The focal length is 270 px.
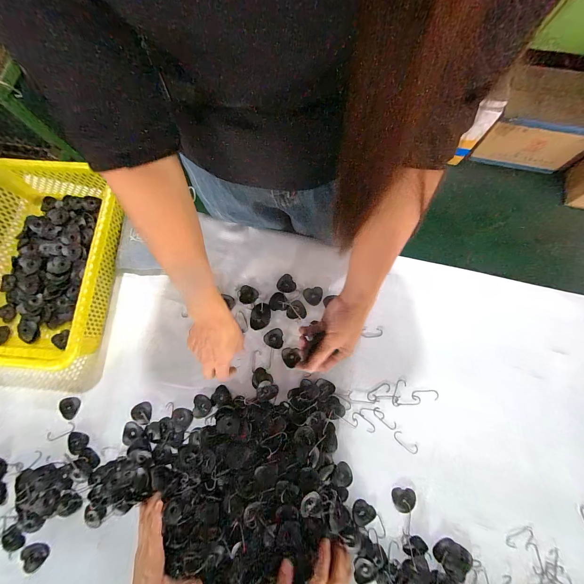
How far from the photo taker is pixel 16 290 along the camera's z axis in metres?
0.50

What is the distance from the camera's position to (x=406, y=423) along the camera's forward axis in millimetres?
455

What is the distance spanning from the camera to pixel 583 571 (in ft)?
1.32

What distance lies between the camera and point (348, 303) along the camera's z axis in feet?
1.19

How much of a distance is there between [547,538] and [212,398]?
1.858ft

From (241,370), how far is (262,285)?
15.8cm

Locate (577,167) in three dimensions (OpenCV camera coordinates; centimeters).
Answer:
(116.7, -50.7, 110.5)

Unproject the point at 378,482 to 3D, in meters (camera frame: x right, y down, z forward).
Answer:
(0.140, 0.309, 0.439)

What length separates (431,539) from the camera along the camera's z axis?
418 millimetres

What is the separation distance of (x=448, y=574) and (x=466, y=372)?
0.30m

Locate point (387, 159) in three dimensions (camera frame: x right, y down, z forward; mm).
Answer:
(98, -135, 275)

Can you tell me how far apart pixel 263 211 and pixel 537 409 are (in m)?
0.56

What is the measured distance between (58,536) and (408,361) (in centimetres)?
63.7

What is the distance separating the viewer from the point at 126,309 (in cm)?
51.2

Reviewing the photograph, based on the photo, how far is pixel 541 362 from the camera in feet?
1.53

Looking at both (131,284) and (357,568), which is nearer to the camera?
(357,568)

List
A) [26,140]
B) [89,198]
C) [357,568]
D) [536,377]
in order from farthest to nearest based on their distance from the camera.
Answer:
[26,140] → [89,198] → [536,377] → [357,568]

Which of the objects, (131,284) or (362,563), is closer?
(362,563)

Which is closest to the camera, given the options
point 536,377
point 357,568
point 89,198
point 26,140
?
point 357,568

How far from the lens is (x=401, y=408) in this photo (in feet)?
1.51

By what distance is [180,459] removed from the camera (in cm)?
43.8

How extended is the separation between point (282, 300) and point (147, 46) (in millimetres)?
369

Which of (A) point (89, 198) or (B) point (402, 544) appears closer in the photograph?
(B) point (402, 544)
